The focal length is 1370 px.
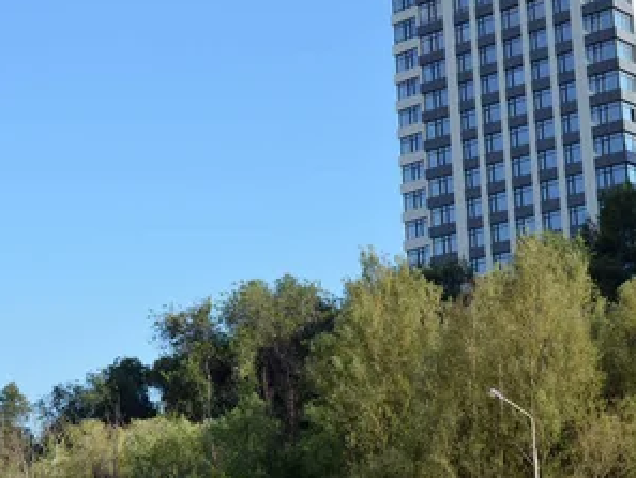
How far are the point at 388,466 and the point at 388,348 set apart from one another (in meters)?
6.98

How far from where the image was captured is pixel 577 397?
177 feet

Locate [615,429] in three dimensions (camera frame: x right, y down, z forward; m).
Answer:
(11.64, 7.45, 52.84)

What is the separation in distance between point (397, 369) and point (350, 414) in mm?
2793

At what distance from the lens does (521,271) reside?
56117 mm

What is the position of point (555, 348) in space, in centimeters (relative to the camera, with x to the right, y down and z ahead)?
(944, 434, 5388)

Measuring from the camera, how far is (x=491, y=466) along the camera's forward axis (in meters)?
53.3

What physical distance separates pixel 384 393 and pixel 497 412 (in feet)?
19.4

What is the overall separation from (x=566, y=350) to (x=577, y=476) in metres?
5.16

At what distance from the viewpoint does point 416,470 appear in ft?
173

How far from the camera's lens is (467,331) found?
54.9 metres

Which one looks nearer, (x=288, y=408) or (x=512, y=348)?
(x=512, y=348)

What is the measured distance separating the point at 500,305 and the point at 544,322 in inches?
78.4

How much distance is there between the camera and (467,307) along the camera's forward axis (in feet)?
186

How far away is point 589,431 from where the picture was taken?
173ft

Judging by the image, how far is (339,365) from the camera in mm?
58671

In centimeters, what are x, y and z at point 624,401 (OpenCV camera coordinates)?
(1244, 661, 5489)

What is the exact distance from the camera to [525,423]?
53.2 m

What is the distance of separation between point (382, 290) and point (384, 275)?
2.62 ft

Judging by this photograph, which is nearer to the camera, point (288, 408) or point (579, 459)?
point (579, 459)
